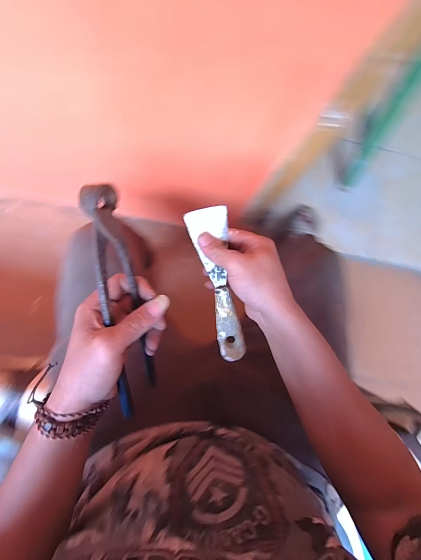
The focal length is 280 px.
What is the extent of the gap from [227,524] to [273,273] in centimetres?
22.1

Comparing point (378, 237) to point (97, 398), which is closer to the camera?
point (97, 398)

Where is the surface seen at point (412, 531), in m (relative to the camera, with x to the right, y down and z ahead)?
(0.159, 0.199, 0.220)

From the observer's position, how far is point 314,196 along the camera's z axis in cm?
103.5

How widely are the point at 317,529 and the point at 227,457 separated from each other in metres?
0.099

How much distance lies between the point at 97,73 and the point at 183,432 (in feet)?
3.429

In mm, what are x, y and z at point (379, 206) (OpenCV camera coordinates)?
(567, -245, 931)

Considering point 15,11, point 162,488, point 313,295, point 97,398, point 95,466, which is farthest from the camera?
point 15,11

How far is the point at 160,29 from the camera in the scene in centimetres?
85.9

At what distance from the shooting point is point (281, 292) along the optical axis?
0.874 ft

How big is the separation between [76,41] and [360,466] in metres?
1.218

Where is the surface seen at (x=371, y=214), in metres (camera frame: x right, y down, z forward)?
(0.550, -0.225, 0.947)

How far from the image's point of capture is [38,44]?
825 mm

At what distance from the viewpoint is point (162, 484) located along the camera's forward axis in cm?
27.3

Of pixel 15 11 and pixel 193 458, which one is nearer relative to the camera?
pixel 193 458

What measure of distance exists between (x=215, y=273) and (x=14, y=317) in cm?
88.1

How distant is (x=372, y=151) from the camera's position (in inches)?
31.05

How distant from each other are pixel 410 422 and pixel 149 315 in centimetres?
59.4

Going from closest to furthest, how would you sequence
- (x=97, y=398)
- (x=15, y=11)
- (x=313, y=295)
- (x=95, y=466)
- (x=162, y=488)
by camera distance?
(x=97, y=398)
(x=162, y=488)
(x=95, y=466)
(x=313, y=295)
(x=15, y=11)

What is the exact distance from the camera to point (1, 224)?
2.931 ft

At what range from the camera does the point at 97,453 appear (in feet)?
1.128

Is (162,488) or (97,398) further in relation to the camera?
(162,488)

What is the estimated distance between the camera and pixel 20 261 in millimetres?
918
